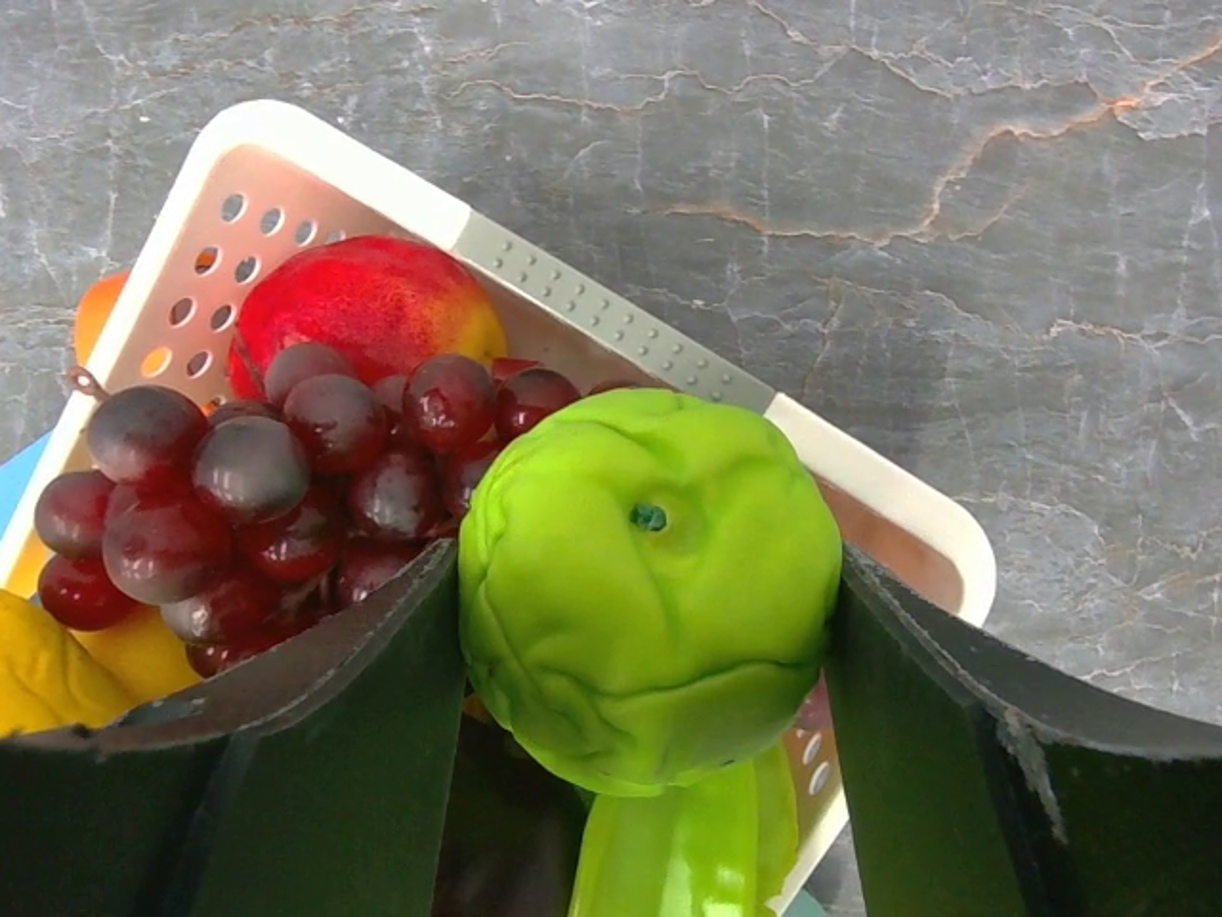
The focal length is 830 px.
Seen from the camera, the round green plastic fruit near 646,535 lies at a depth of 12.0 cm.
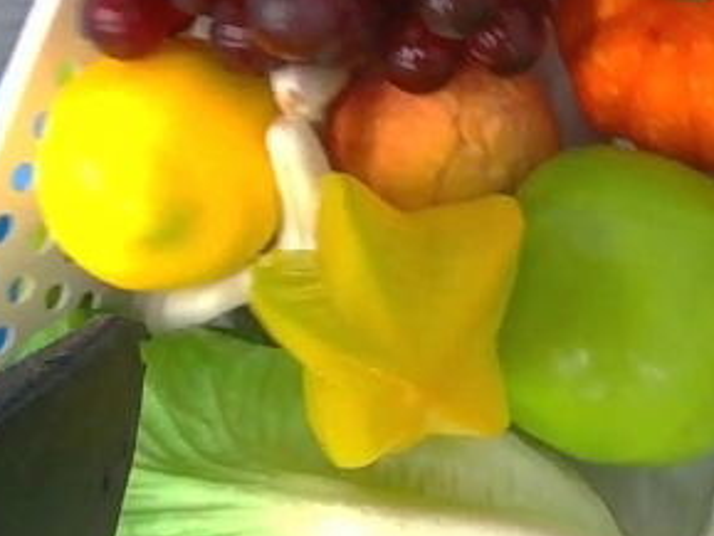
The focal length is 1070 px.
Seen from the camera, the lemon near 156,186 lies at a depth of 24.3 cm.
